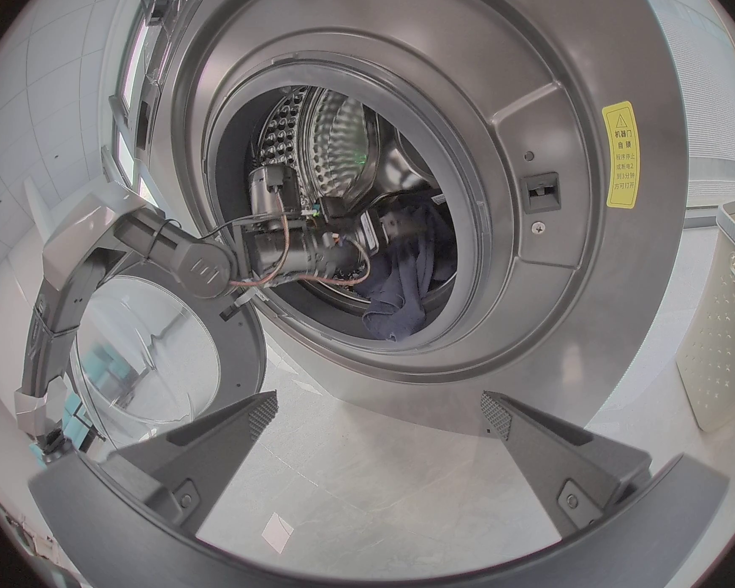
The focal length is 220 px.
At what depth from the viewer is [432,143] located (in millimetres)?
101

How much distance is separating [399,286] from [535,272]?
0.569ft

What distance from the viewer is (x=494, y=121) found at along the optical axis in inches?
3.21

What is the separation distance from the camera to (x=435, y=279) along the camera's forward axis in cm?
27.0

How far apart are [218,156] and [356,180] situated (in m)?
0.309

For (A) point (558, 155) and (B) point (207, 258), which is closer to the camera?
(A) point (558, 155)

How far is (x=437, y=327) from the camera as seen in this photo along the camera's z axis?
20.4cm

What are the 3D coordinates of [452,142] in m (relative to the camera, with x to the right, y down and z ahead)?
(0.045, -0.080, 0.097)

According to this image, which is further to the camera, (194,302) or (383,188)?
(383,188)

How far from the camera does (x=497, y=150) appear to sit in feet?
0.298

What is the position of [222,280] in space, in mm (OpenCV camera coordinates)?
(-134, -11, 181)

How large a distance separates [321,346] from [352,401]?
27.6 cm

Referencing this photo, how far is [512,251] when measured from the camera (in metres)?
0.123

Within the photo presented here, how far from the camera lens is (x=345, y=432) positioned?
1.725 feet

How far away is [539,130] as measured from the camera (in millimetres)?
72

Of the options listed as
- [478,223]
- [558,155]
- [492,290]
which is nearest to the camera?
[558,155]

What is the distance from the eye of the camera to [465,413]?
0.309m

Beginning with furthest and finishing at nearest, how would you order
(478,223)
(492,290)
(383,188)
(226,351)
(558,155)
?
(383,188), (226,351), (492,290), (478,223), (558,155)

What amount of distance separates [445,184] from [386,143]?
1.018 feet

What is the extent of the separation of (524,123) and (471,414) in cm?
37.1

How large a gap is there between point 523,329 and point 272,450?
73.2 cm

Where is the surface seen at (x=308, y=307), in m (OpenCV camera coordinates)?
(-0.092, 0.021, 0.336)

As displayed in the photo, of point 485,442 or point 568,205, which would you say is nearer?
point 568,205
